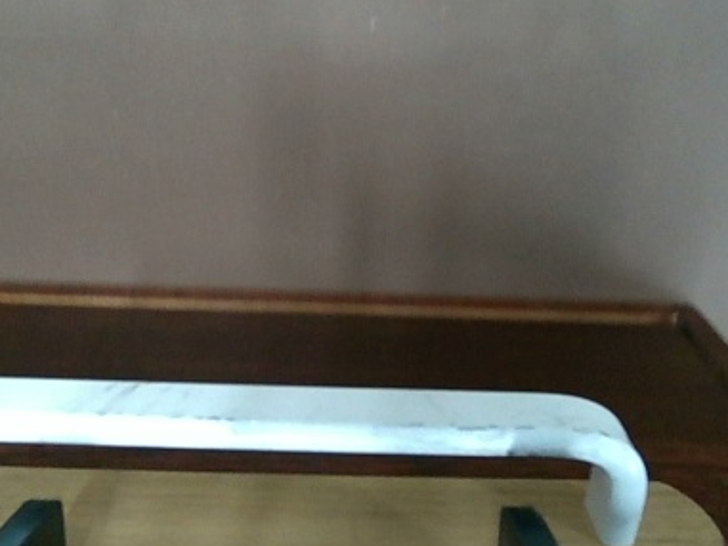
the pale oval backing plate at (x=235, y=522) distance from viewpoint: 16 cm
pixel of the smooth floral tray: No smooth floral tray in view
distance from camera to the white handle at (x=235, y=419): 14 cm
